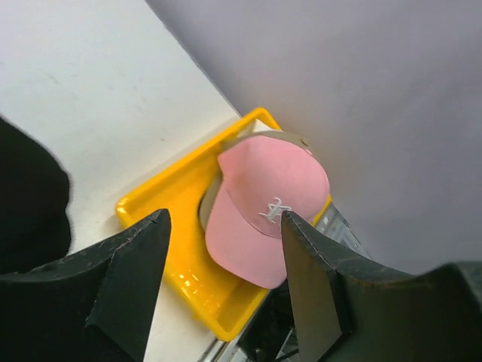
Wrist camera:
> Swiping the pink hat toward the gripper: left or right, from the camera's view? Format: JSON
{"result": "left"}
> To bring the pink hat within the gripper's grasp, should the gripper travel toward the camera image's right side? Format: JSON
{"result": "yes"}
